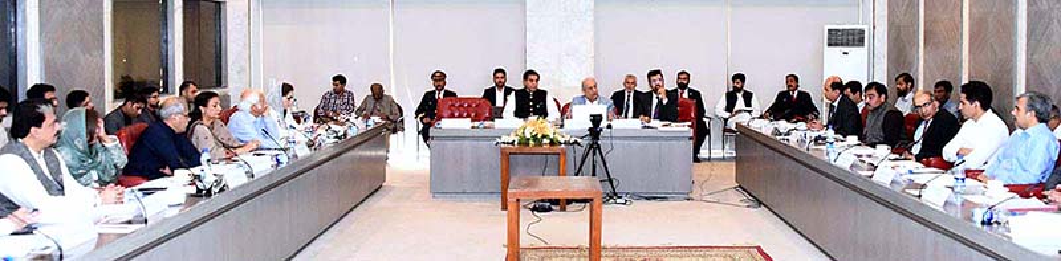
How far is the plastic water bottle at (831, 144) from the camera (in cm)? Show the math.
Opposite edges: (827, 127), (833, 161)
True size ≈ 20.6 cm
Size in the image = √((833 − 827)² + (161 − 127)²) = 35 px
Focal length ≈ 1050 px
Depth = focal length × true size ÷ size in the image = 1050 × 20.6 ÷ 35 = 618.0 cm
